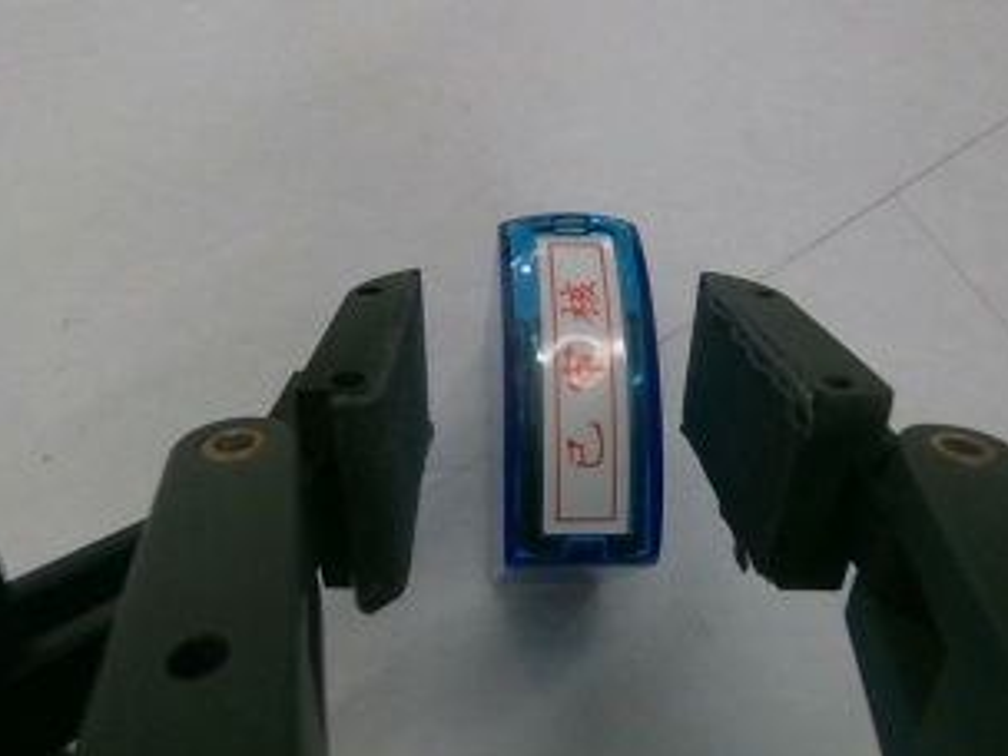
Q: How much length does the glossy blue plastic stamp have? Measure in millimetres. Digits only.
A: 45
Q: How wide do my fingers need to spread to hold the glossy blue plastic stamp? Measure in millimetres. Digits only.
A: 19
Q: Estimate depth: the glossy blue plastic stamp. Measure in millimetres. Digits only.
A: 86
